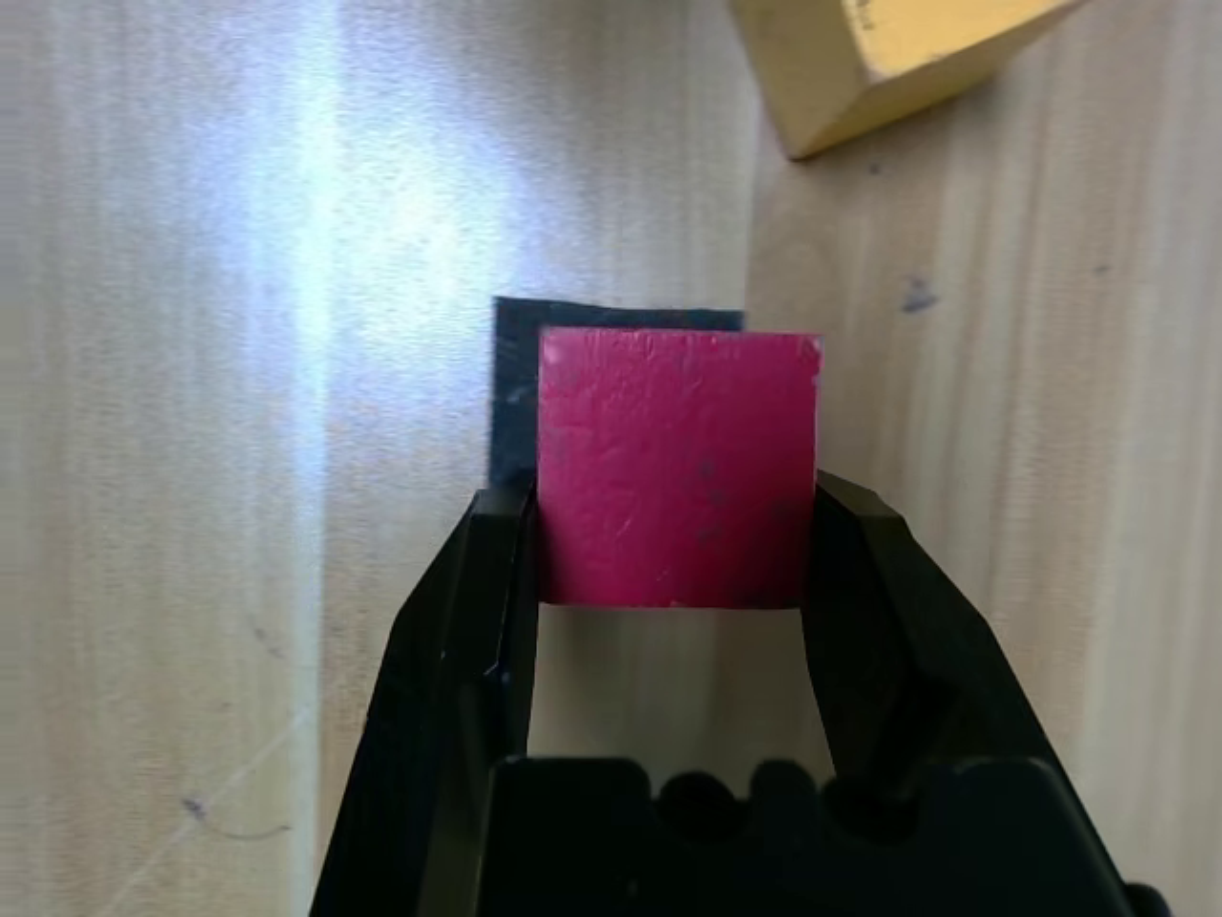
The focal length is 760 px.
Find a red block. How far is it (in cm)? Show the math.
Position in the image: (678, 470)
Opposite edges: (536, 466), (813, 472)
Apparent span = sqrt((813 - 536)^2 + (472 - 466)^2) = 277 px
Physical span ≈ 4.1 cm
Distance = focal length * physical span / apparent span = 760 * 4.1 / 277 = 11.2 cm
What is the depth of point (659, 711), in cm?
15.1
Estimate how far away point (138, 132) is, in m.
0.14
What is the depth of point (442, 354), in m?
0.14
